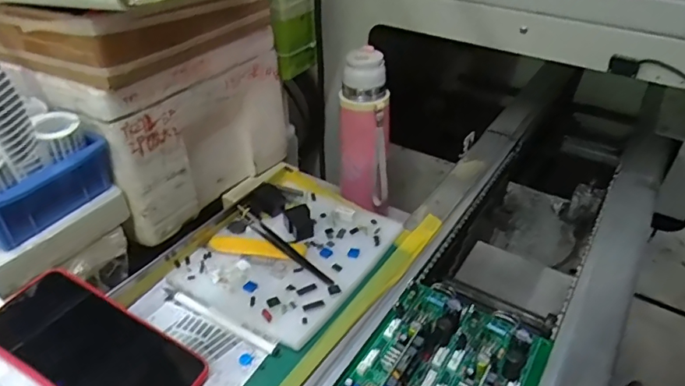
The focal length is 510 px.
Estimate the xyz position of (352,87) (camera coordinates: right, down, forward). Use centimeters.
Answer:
(1.2, -12.8, 61.6)

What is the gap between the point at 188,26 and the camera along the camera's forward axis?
2.018ft

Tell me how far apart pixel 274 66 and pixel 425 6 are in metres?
0.214

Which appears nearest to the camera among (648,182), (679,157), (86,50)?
(86,50)

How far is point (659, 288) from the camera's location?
2.300 feet

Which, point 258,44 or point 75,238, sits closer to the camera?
point 75,238

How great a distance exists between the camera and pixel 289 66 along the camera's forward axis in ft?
2.222

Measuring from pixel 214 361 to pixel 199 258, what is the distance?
113 millimetres

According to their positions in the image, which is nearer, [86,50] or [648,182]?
[86,50]

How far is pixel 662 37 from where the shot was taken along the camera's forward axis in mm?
541

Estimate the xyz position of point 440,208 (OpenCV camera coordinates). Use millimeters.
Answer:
(115, 18, 589)

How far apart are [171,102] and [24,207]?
0.571 ft

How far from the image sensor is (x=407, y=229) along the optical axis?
1.772 feet

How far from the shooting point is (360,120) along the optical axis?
0.629 metres

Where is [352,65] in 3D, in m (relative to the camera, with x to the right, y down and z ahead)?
(0.012, -0.151, 0.601)

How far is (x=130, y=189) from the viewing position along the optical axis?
54.3 centimetres

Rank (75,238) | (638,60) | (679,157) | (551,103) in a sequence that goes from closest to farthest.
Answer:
1. (75,238)
2. (638,60)
3. (679,157)
4. (551,103)

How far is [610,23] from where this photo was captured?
0.556 metres

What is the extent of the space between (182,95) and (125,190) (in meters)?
0.120

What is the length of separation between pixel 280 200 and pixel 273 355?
186 mm

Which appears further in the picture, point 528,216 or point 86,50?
point 528,216

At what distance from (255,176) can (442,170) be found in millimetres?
289

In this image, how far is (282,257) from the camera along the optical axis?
493 mm
